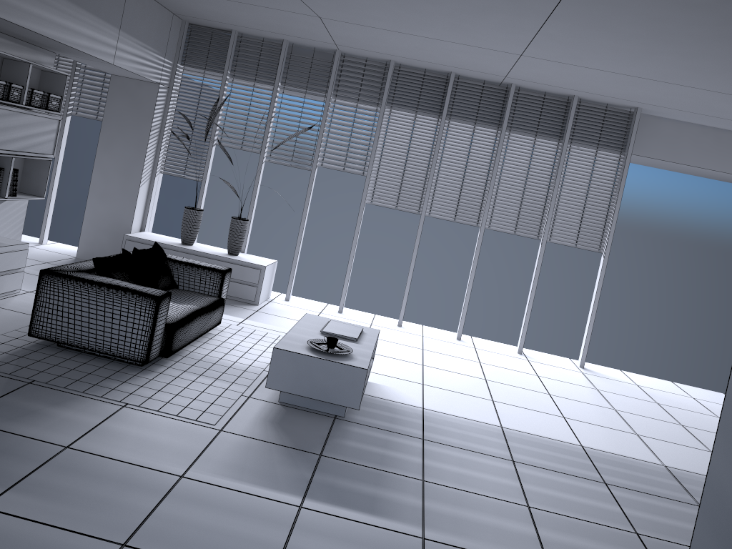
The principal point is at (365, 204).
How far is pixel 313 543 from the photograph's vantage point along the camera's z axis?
9.08ft

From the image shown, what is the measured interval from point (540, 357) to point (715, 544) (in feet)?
21.5

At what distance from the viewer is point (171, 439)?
346cm

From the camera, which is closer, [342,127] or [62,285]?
[62,285]

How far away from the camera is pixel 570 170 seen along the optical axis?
24.2 ft

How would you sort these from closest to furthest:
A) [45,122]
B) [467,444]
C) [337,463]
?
[337,463], [467,444], [45,122]

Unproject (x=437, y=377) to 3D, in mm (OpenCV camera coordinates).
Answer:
(648, 1563, 5679)

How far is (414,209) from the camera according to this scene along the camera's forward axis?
753 cm

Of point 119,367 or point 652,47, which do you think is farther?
point 652,47

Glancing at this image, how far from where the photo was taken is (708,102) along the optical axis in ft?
20.5

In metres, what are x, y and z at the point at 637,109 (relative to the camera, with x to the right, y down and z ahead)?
(3.09, -1.09, 7.17)

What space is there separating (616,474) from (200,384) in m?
2.91

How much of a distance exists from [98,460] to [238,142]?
505cm

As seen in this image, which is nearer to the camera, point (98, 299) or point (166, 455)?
point (166, 455)

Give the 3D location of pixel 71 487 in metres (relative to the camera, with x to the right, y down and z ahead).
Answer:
(-1.32, 1.26, 2.81)

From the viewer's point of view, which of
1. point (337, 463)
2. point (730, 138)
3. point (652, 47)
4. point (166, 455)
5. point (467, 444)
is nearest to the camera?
point (166, 455)

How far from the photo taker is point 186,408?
3892mm

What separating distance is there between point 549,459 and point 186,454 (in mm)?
2448

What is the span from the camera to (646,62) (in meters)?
5.28

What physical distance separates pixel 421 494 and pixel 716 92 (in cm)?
457

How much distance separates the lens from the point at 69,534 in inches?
98.0

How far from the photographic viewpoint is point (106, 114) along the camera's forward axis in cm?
745

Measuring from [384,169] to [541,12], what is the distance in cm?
331
